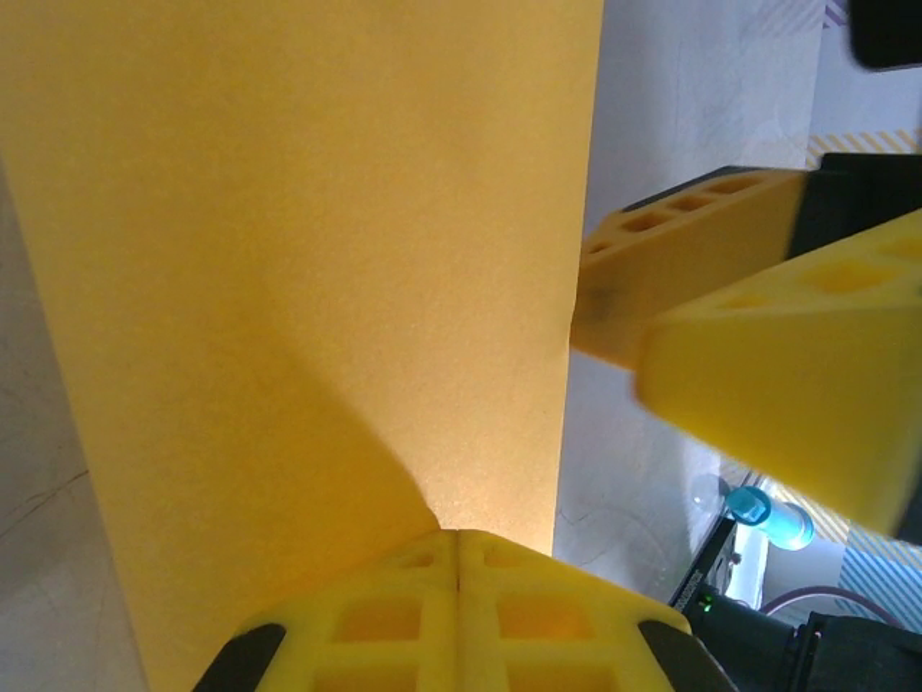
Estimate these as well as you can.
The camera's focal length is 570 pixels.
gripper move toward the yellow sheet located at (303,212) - Left 0.024 meters; up 0.053 meters; forward 0.019 meters.
